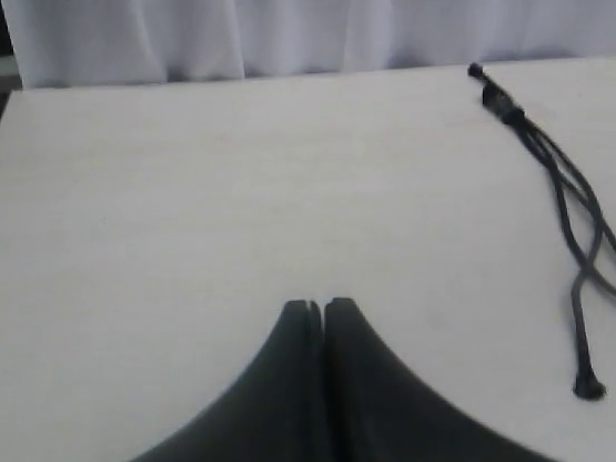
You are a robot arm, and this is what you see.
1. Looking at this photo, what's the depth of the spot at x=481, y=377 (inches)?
About 15.9 inches.
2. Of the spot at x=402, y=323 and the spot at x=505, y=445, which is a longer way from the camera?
The spot at x=402, y=323.
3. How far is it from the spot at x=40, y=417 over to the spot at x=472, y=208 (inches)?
About 15.9 inches.
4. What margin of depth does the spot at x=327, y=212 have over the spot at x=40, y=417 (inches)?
About 5.8 inches.
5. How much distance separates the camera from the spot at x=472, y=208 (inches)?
About 21.0 inches.
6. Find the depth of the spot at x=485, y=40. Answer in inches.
About 28.0 inches.
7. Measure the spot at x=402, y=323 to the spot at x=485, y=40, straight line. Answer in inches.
About 17.9 inches.
